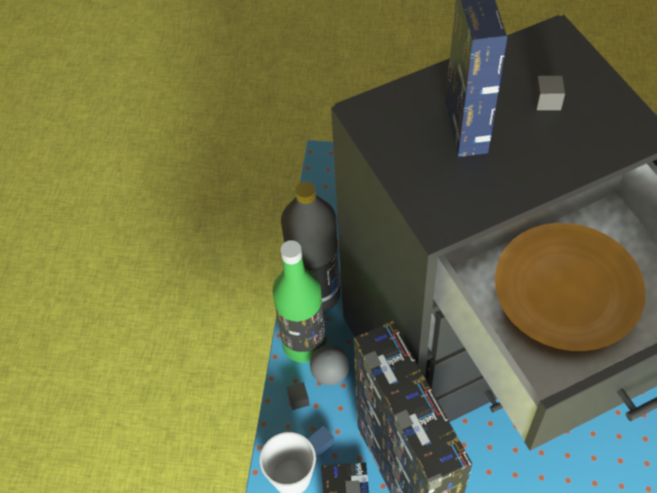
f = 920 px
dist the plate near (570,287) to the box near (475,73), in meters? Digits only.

0.32

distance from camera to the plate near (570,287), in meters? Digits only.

1.15

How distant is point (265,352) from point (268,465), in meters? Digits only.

0.85

